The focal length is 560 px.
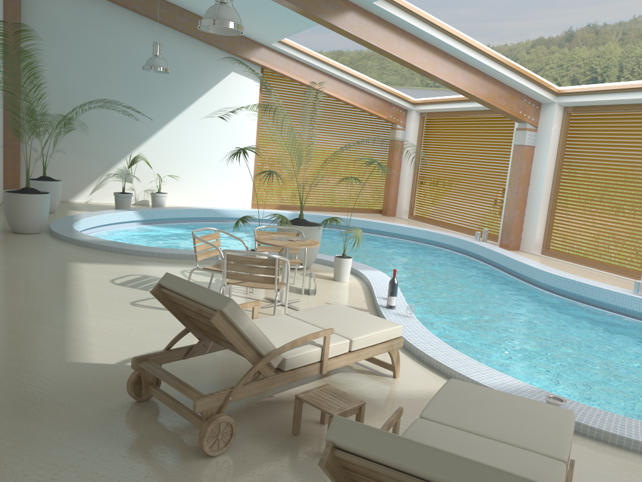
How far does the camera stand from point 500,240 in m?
11.9

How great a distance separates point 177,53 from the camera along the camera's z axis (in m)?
13.3

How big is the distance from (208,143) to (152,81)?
1.94m

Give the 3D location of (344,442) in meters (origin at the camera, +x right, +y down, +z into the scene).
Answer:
(0.07, 0.63, 1.75)

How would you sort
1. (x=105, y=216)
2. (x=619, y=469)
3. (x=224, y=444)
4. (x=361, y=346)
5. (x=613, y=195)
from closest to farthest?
(x=224, y=444)
(x=619, y=469)
(x=361, y=346)
(x=613, y=195)
(x=105, y=216)

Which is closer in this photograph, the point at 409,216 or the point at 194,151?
the point at 194,151

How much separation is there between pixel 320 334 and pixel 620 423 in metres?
2.13

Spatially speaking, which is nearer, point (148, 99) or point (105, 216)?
point (105, 216)

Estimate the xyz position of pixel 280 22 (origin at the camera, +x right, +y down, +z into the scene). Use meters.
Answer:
(-0.84, -4.55, 11.60)

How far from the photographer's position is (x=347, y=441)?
174cm

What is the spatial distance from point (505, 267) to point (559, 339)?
4.11m

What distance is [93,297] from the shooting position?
5.77 m

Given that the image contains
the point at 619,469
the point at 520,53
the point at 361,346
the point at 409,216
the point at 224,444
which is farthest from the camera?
the point at 520,53

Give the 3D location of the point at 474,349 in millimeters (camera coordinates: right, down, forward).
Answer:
(1669, 1172, 6027)

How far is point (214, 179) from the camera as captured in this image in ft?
46.6

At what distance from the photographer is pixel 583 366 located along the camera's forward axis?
5.81 meters

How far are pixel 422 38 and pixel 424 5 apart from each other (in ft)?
37.6

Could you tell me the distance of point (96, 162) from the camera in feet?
42.7

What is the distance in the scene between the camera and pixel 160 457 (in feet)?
9.84

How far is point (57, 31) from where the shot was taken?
480 inches

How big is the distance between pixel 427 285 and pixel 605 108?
4913 millimetres

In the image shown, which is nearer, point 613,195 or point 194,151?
point 613,195

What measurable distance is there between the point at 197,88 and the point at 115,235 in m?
4.75
